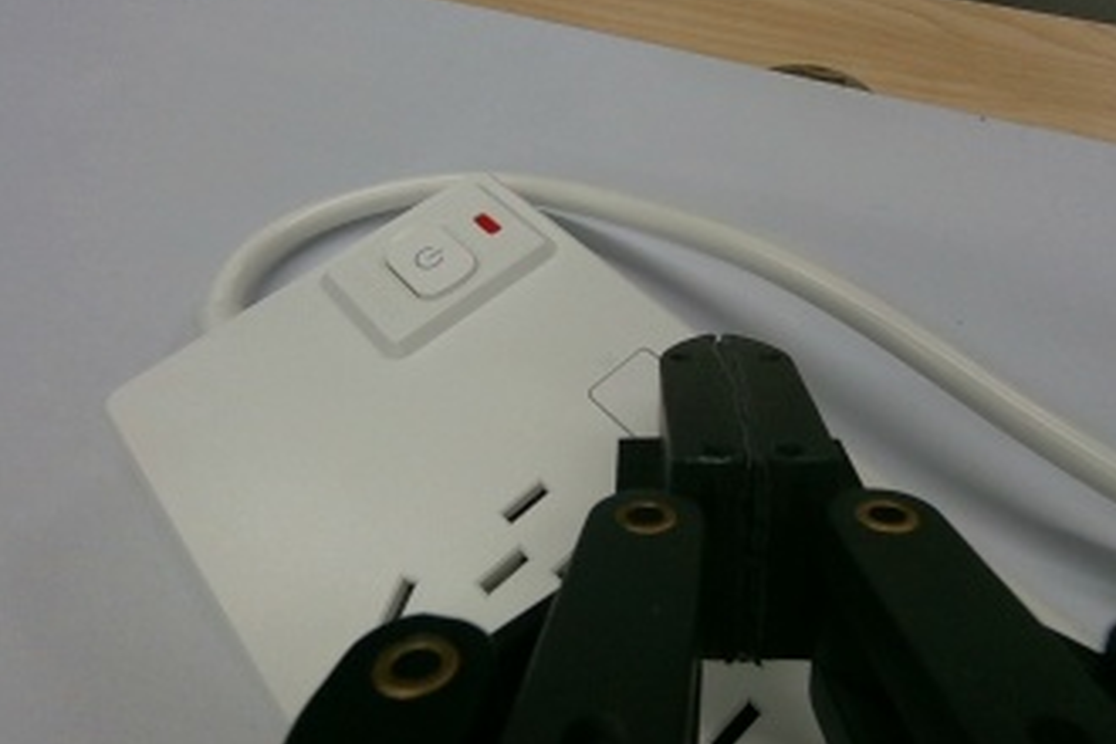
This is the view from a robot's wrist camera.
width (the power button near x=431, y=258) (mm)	12
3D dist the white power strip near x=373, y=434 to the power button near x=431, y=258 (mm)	37
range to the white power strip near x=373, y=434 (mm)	122
